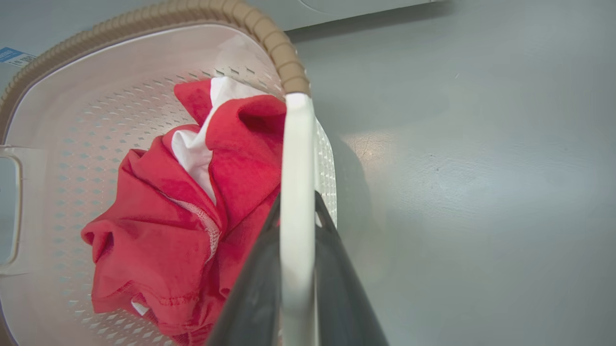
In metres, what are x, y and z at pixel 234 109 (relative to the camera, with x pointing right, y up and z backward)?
(-0.046, 0.051, -0.147)

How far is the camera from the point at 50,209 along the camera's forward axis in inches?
8.33

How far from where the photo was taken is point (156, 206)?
0.575 ft

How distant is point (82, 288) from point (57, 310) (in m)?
0.02

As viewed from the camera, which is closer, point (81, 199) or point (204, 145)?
point (204, 145)

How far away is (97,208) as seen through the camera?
232mm

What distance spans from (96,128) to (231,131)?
16.6 centimetres

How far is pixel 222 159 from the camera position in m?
0.17

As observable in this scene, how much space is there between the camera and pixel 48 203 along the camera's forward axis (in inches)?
8.28

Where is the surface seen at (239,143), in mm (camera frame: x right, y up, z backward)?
(-45, 31, -155)

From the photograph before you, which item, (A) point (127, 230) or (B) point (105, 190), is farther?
(B) point (105, 190)

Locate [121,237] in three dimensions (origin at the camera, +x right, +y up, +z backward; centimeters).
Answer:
(-12.9, -3.2, -16.1)

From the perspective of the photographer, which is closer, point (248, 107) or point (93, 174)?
point (248, 107)

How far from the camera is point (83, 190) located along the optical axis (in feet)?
0.75

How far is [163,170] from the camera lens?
0.18m

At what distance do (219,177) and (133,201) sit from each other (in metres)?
0.07

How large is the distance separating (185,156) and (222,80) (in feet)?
0.20

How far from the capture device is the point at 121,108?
0.690ft

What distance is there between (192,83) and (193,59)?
0.060 ft

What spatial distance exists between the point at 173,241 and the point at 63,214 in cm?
15.5

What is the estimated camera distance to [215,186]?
17.5cm
